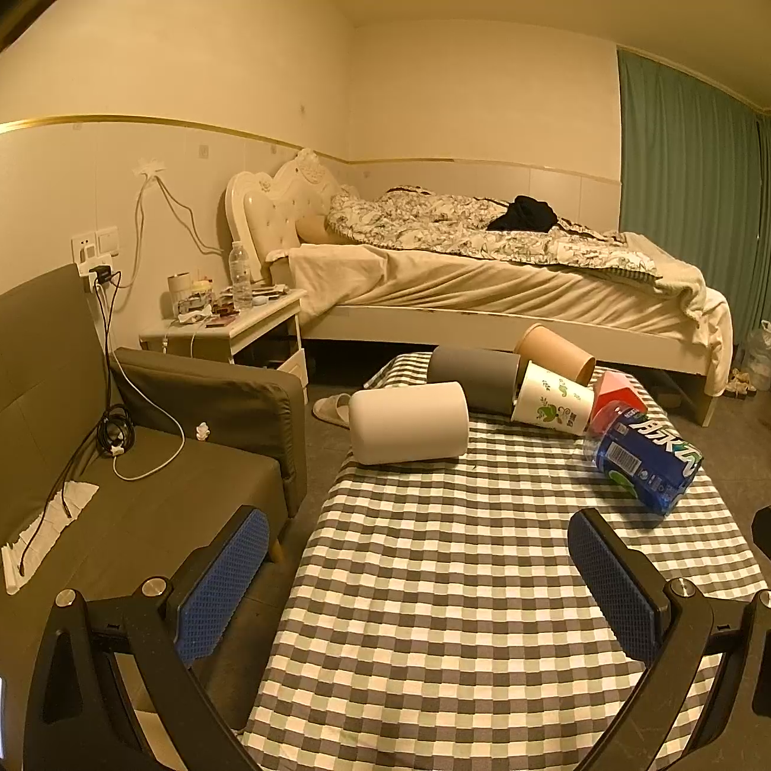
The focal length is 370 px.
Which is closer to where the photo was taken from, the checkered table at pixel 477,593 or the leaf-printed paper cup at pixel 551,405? the checkered table
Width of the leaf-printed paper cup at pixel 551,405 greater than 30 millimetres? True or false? true
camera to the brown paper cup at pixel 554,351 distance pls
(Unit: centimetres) about 41.9 centimetres
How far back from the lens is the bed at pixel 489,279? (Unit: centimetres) about 121.7 centimetres
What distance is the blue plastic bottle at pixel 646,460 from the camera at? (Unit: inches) about 10.5 inches
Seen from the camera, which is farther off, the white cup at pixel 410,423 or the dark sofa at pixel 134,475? the dark sofa
